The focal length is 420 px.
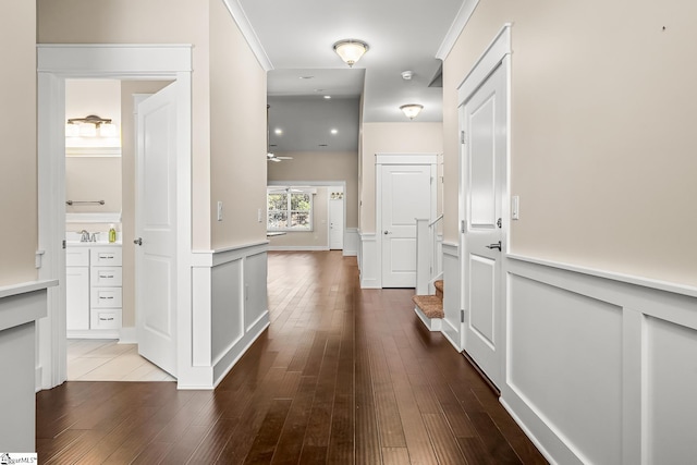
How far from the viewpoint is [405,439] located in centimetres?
197

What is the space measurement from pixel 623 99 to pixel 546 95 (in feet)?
1.96

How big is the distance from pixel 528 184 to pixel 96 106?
166 inches

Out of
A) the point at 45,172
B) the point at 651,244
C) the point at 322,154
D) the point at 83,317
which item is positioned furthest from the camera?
the point at 322,154

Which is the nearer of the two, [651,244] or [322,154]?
[651,244]

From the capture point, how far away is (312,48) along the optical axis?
3928 mm

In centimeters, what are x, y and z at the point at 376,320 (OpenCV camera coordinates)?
(29, 93, 444)

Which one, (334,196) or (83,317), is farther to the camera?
(334,196)

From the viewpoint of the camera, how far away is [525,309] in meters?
2.09

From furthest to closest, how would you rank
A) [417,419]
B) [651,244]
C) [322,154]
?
[322,154] → [417,419] → [651,244]

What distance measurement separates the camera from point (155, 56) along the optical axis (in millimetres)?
2646

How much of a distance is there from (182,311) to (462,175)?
7.49 ft

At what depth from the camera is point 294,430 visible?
2.05 metres

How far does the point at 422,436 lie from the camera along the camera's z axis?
2004 millimetres

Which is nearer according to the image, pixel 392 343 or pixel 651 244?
pixel 651 244

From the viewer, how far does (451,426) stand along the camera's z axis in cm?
210

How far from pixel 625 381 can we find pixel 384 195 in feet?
17.9

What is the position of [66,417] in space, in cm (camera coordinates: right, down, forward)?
(-147, 97, 221)

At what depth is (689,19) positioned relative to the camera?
1065 mm

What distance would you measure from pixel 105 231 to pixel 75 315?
0.93 m

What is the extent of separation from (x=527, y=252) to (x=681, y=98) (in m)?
1.10

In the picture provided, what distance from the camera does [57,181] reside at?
266 centimetres

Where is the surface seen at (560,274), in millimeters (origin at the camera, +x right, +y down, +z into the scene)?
(862, 173, 1720)
